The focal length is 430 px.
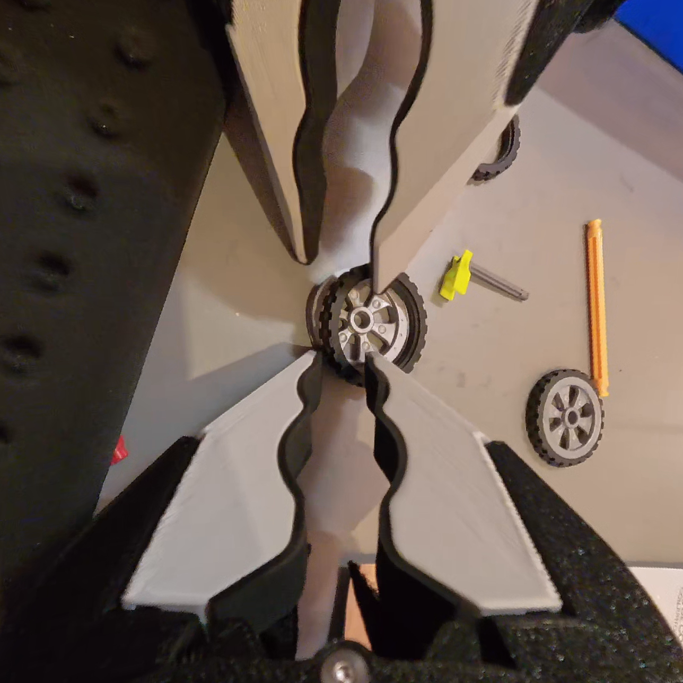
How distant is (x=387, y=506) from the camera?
0.248 feet

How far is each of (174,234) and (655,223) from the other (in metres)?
0.251

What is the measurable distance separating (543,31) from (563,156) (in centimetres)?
15.1

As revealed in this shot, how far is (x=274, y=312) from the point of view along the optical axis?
0.153 m

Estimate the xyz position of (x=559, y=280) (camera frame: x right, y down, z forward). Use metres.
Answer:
(0.105, -0.027, 0.210)

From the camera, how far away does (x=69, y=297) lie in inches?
4.42

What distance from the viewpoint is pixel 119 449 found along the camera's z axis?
126 mm

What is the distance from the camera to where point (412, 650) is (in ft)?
0.473

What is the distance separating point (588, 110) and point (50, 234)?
0.806 ft

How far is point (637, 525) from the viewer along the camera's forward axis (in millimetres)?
213

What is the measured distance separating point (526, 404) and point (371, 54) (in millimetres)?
157

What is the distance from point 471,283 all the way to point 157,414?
0.135 m

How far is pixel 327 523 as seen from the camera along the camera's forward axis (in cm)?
14.9

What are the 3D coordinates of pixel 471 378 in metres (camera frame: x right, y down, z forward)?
(0.056, 0.018, 0.183)

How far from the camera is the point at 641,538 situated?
21.4cm

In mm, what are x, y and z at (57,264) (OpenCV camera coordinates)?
(-71, -18, 112)

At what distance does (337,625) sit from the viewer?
14.4 centimetres
